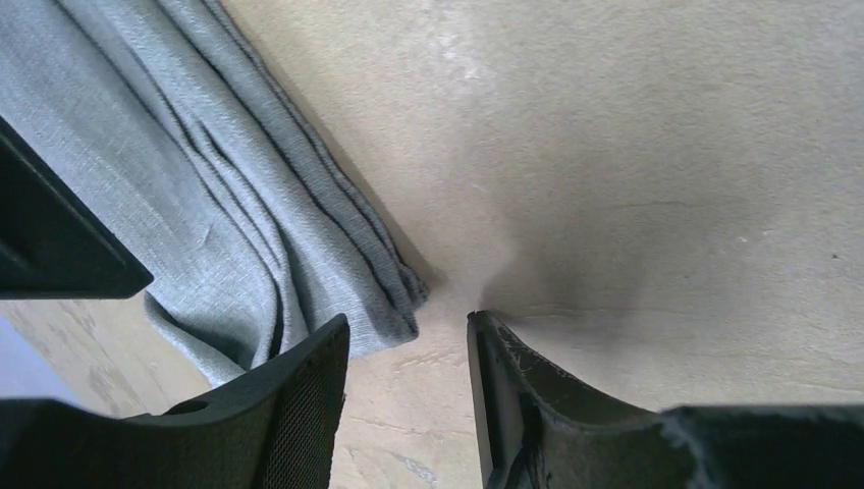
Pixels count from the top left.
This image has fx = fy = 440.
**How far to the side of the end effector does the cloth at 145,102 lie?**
left: 11.2 cm

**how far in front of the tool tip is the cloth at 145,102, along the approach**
8.2 cm

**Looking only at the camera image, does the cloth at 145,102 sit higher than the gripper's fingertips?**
yes

